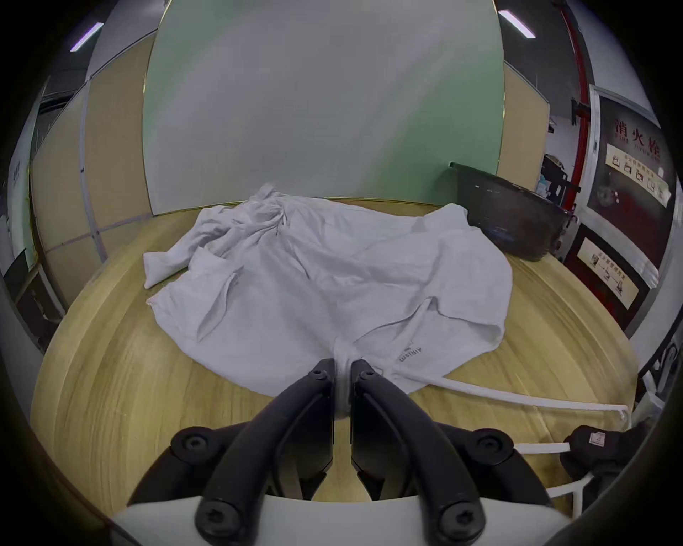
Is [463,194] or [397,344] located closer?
[397,344]

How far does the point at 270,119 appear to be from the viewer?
0.382m

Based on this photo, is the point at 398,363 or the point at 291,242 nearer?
the point at 398,363

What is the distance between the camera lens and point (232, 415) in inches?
4.36

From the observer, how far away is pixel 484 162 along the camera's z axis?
50.8 centimetres

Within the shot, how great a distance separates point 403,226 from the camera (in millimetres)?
377

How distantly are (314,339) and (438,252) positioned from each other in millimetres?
238

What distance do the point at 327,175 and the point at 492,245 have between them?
41.9 centimetres

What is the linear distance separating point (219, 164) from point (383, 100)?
1.498 feet

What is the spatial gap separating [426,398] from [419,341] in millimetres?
56

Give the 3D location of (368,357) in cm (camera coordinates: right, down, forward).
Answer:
(2.2, 6.8, 15.4)

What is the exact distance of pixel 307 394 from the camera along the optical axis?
7.1 centimetres

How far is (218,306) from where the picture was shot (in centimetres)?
17.3

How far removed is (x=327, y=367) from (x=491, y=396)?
0.505 ft

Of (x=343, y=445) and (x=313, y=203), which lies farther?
(x=313, y=203)

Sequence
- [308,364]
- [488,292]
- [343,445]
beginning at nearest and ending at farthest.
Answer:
[343,445]
[308,364]
[488,292]

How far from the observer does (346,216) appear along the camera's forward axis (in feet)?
1.335

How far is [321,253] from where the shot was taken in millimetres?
244

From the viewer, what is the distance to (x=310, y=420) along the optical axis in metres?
0.064

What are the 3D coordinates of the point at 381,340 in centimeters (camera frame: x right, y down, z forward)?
(3.5, 6.0, 17.4)

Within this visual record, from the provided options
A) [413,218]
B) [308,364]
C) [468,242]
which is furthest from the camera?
[413,218]

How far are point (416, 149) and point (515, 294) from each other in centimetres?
45.2

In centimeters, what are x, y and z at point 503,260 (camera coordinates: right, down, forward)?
(27.3, -2.2, 27.1)
